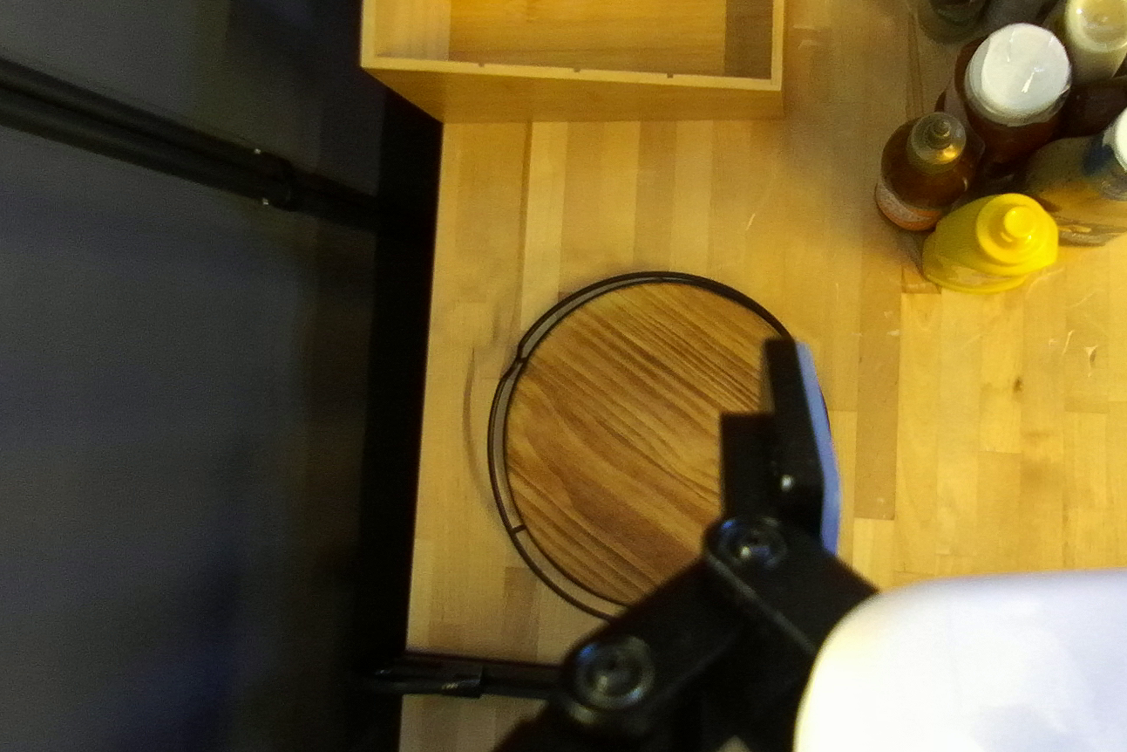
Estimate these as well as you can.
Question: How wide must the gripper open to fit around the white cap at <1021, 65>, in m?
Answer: 0.054 m

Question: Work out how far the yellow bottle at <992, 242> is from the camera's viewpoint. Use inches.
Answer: 20.3 in

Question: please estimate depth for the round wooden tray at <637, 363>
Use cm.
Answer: 65.4 cm

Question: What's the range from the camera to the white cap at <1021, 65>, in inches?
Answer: 20.1 in

